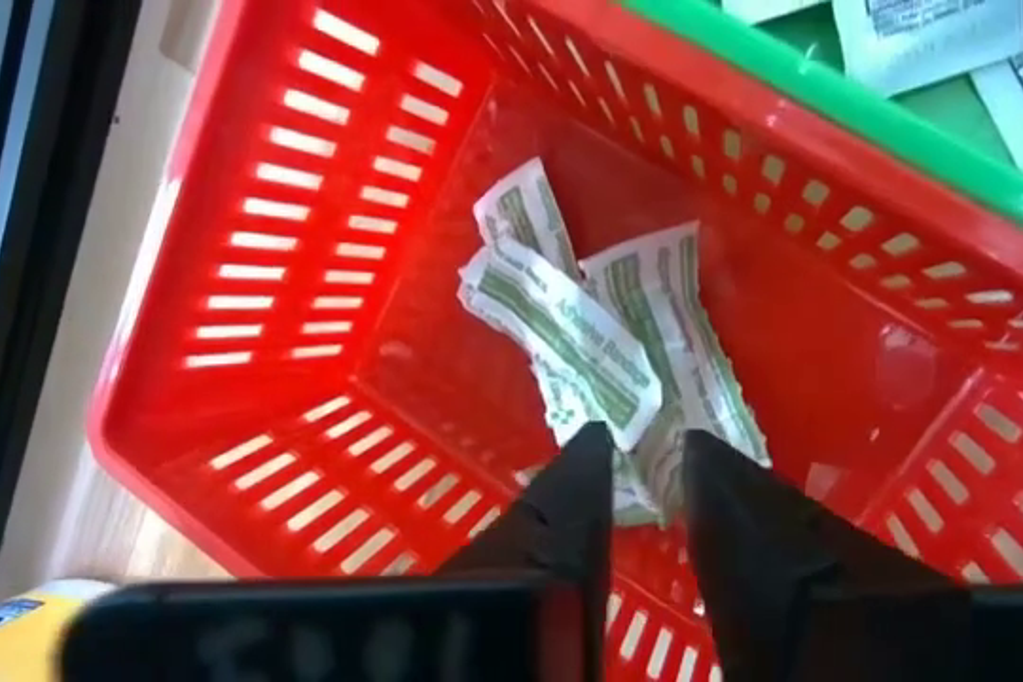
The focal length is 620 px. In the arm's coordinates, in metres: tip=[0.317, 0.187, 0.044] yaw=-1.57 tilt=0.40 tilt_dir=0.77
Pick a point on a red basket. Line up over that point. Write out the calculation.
Red basket: pixel (269, 247)
Where the gripper would land: (667, 436)
Error right in the picture ≈ -0.077 m
Error up in the picture ≈ 0.038 m
Picture right, in the arm's axes = (cos(yaw), sin(yaw)) = (cos(-1.57), sin(-1.57)) = (0.001, -1.000)
Picture up, in the arm's axes = (-sin(yaw), cos(yaw)) = (1.000, 0.001)
Move = error right · picture right + error up · picture up = -0.077 · (0.001, -1.000) + 0.038 · (1.000, 0.001) = (0.038, 0.077) m
New position = tip + move = (0.317, 0.187) + (0.038, 0.077) = (0.355, 0.264) m
Length of the move = √(0.038² + 0.077²) = 0.086 m
Lined up before the move (within 0.02 m)? 0.086 ≥ 0.02, so no
